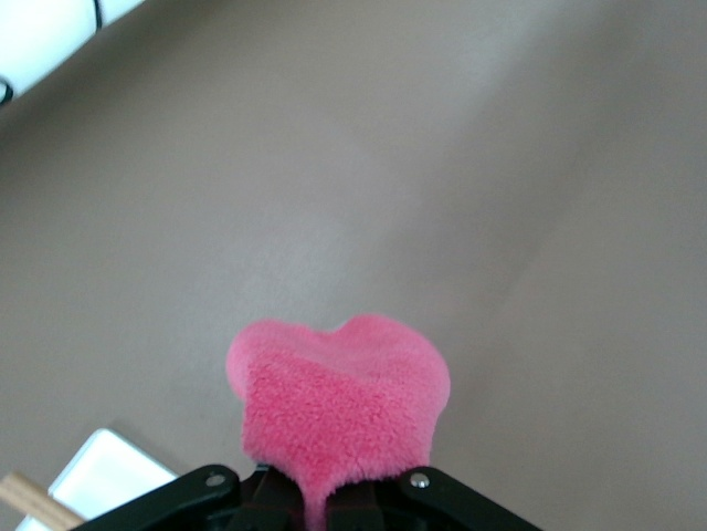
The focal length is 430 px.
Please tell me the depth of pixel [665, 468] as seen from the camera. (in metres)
0.43

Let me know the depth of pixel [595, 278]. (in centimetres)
46

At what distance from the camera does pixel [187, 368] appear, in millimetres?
393

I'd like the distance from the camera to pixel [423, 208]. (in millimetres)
453

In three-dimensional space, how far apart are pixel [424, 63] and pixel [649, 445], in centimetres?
47

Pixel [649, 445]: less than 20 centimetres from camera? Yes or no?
no

